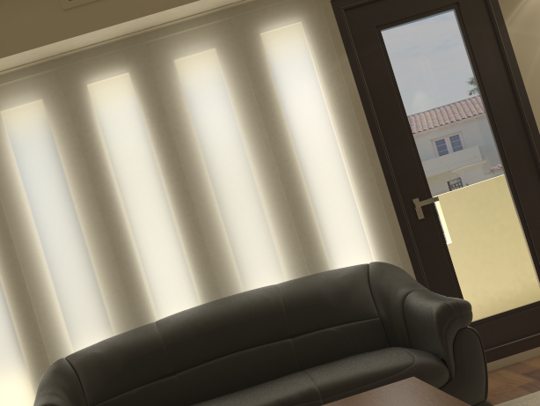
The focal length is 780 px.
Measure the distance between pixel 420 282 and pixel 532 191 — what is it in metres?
0.91

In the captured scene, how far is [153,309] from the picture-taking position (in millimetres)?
4642

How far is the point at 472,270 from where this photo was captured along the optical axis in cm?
496

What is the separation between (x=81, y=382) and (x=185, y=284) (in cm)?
86

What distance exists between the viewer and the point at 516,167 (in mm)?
5002

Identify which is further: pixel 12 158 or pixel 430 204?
pixel 430 204

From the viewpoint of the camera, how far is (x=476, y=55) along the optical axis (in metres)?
5.02

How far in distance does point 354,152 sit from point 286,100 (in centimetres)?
53

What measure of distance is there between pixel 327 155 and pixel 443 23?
1.13 metres

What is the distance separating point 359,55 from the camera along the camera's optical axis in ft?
16.2

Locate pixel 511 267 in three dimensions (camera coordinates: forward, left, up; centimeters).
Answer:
(499, -150, -40)

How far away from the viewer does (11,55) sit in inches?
173

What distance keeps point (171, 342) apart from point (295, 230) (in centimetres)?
106

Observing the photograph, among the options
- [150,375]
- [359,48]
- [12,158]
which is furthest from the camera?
[359,48]

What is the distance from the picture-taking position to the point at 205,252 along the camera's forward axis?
15.4ft

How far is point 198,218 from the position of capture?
4713mm

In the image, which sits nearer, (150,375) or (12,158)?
(150,375)

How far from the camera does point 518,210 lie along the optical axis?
4998mm

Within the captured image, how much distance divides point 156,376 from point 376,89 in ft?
7.26

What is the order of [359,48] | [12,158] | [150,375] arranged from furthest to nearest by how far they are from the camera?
[359,48] → [12,158] → [150,375]

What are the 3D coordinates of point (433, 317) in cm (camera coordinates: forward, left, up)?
(382, -79, -55)

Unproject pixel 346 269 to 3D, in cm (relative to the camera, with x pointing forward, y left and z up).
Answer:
(455, -44, -38)
